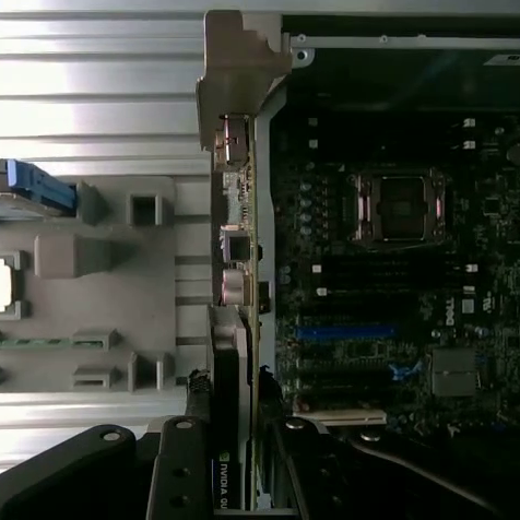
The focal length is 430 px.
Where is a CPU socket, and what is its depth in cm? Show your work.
Pixel: (401, 209)
Endpoints: (356, 208), (444, 208)
Apparent size = 444 - 356 = 88 px
True size ~ 8.5 cm
Depth = focal length * true size / apparent size = 430 * 8.5 / 88 = 41.5 cm
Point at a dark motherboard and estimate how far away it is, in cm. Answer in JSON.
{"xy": [411, 238], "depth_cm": 40.7}
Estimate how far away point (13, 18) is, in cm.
41.6
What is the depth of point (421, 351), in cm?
41.4
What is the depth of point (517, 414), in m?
0.42
